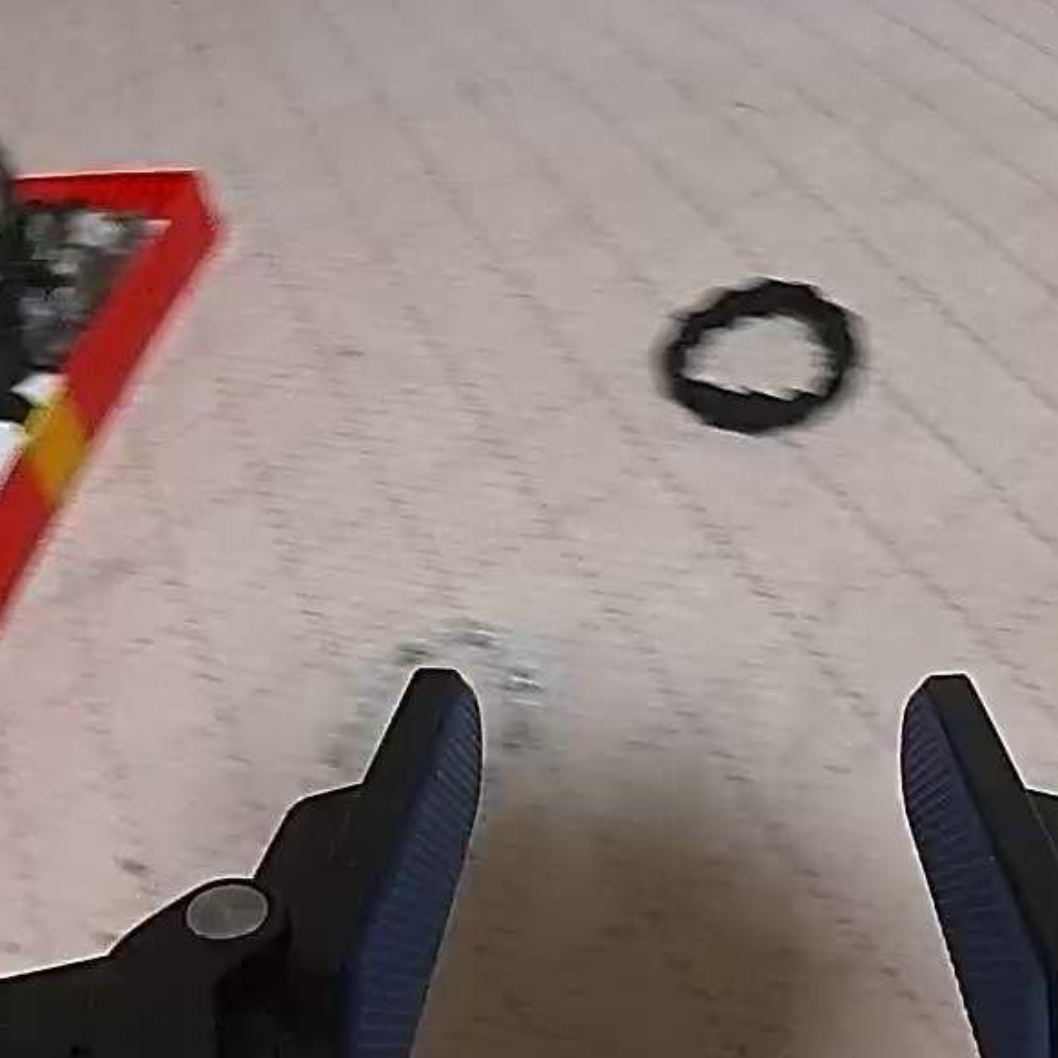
the black scrunchie at [752, 412] width: 5.9 centimeters
the black scrunchie at [752, 412] z-depth: 31.6 centimeters
